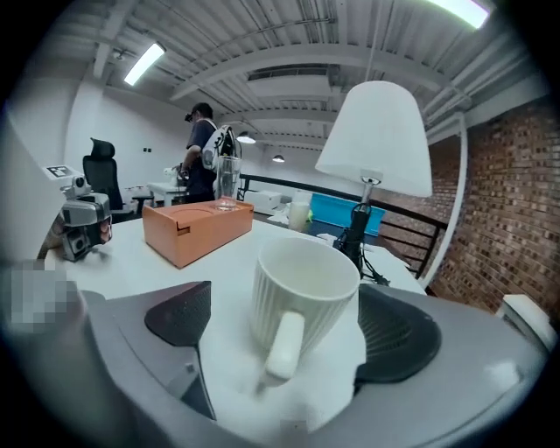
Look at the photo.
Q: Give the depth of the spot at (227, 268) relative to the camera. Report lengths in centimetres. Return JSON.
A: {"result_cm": 21.7}
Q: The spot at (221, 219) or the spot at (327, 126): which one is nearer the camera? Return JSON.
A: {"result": "spot at (221, 219)"}
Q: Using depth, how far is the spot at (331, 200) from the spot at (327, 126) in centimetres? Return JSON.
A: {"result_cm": 393.7}
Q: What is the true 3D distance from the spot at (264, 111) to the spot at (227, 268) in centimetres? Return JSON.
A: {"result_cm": 435.2}
